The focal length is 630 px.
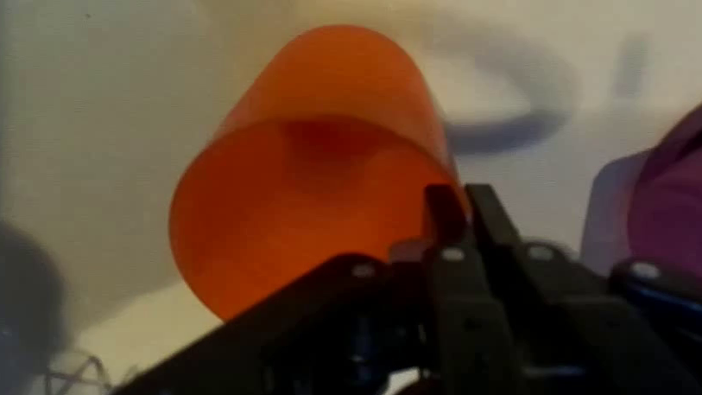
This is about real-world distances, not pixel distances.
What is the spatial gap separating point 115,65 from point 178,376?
0.165m

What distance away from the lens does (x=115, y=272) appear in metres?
0.288

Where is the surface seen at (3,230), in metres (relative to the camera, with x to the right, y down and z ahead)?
(-0.152, 0.014, 0.276)

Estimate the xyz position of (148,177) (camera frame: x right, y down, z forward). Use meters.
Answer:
(-0.083, -0.008, 0.257)

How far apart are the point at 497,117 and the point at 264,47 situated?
0.089 m

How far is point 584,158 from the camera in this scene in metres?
0.244

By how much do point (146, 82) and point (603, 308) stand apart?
18.3 centimetres

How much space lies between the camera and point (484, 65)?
22.3 centimetres

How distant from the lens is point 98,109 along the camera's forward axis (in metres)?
0.239

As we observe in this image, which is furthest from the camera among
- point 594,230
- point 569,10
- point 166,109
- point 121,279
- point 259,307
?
point 121,279

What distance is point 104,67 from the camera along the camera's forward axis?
0.228 metres

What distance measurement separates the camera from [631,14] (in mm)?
209

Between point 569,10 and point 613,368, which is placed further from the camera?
point 569,10

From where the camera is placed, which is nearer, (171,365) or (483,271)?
(171,365)

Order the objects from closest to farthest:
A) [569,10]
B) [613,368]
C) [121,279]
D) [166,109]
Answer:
[613,368]
[569,10]
[166,109]
[121,279]

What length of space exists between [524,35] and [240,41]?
99 millimetres

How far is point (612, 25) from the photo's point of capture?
21.2 centimetres

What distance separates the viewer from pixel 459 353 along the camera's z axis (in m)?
0.092

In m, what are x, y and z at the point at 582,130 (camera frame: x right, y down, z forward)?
(0.086, -0.025, 0.237)

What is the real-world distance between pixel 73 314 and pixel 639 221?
0.252 metres

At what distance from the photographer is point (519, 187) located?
25.3 cm

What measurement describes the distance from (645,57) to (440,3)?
74mm
